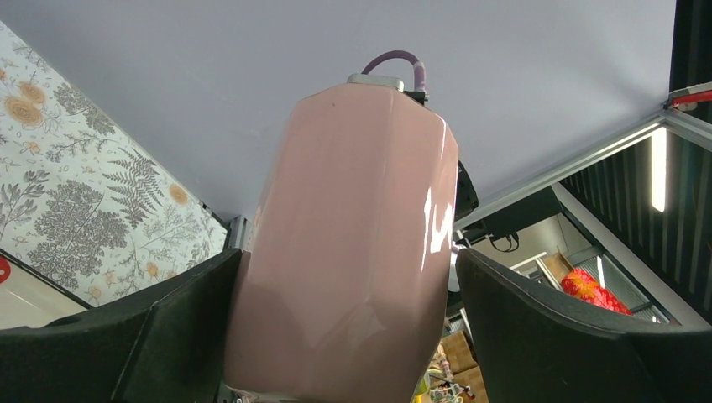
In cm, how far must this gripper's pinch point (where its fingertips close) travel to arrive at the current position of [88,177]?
49.7

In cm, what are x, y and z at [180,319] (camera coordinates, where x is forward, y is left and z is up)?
(9.2, 4.6, -2.9)

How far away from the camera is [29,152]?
1.396 ft

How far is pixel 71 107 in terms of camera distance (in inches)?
20.33

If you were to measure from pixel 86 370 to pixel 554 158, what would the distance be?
0.943 metres

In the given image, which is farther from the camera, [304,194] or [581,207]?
[581,207]

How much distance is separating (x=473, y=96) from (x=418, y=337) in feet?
2.270

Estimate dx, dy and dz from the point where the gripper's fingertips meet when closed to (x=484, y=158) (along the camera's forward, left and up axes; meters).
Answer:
(0.663, -0.287, 0.125)

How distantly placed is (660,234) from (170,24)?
4244mm

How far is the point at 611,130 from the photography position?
2.684 ft

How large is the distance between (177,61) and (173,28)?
0.052m

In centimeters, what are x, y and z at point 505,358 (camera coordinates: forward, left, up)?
(10.2, -4.2, -4.3)

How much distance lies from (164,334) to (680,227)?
4168 mm

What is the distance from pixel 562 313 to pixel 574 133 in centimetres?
87.2

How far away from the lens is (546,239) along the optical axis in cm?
423.8

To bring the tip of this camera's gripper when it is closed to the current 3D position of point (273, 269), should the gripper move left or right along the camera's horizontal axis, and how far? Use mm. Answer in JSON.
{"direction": "left", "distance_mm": 24}

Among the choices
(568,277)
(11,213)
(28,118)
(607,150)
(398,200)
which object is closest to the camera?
(398,200)

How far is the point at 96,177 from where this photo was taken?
0.496 m

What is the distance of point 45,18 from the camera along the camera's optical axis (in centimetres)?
53.8

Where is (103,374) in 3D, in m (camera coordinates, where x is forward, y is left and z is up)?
(0.064, 0.046, -0.031)

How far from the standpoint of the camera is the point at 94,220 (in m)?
0.460

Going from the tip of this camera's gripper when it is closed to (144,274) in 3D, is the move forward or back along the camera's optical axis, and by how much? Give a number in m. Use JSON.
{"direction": "forward", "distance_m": 0.342}

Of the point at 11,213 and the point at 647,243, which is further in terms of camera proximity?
the point at 647,243

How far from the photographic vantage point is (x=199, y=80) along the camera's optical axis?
625mm

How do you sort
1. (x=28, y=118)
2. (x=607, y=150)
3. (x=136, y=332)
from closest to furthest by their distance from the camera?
1. (x=136, y=332)
2. (x=28, y=118)
3. (x=607, y=150)

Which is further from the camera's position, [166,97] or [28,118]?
[166,97]

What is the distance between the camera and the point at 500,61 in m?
0.678
